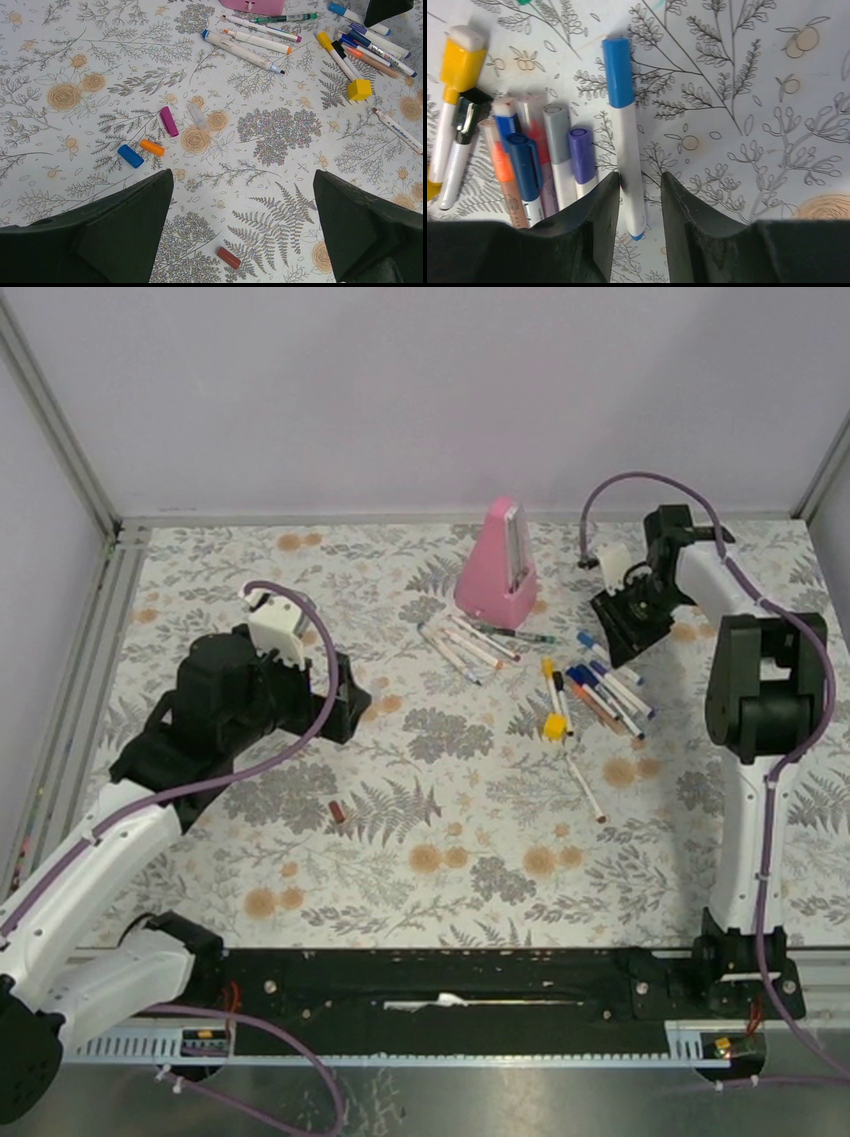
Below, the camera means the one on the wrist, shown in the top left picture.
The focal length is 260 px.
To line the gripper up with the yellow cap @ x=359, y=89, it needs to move 17.9 centimeters to the right.
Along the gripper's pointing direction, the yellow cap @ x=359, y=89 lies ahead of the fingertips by 23.9 centimeters.
